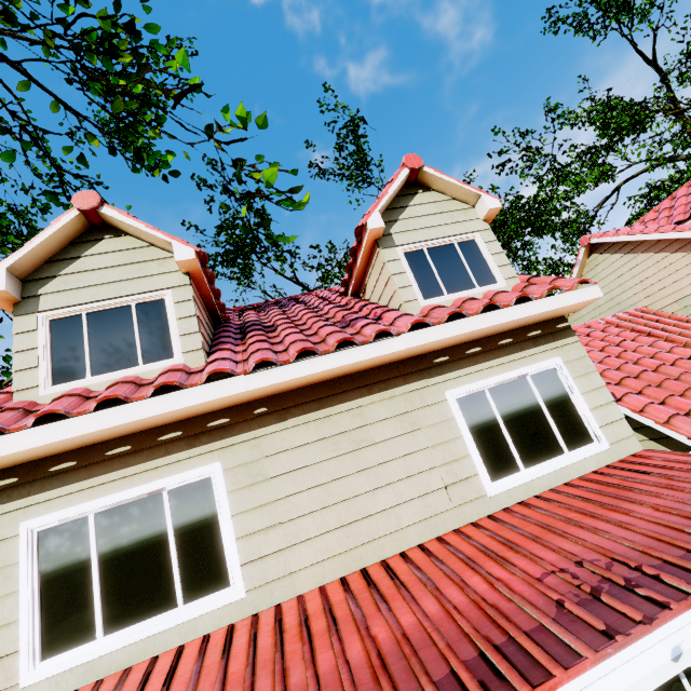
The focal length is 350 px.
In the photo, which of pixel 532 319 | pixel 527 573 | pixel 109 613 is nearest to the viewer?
pixel 527 573

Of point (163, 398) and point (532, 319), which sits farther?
point (532, 319)

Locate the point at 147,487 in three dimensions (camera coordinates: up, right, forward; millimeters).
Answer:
(-1572, -2194, 3826)

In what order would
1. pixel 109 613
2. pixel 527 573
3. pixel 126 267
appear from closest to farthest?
pixel 527 573, pixel 109 613, pixel 126 267

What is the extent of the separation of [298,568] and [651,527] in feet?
11.3

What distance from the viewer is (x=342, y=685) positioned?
94.5 inches

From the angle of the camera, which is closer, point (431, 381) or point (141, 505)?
point (141, 505)

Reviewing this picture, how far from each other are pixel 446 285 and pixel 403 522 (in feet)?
11.4

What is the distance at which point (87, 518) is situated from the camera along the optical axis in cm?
369

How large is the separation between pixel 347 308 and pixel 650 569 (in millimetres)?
5054

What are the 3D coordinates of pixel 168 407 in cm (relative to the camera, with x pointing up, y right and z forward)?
(-67, -190, 371)

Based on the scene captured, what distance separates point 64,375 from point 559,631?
5.42m

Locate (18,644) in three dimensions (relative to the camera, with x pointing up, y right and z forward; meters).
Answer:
(-2.77, -3.03, 3.21)

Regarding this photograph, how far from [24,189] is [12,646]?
16.9m

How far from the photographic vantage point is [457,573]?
3.27m

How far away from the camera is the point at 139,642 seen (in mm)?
3338

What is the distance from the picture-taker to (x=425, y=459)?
4.38 meters

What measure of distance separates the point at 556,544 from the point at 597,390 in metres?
2.82

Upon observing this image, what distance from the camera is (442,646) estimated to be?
97.0 inches

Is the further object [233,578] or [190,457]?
[190,457]

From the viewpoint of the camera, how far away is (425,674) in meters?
2.28

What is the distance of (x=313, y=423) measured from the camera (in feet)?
14.3

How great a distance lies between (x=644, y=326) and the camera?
9.65m
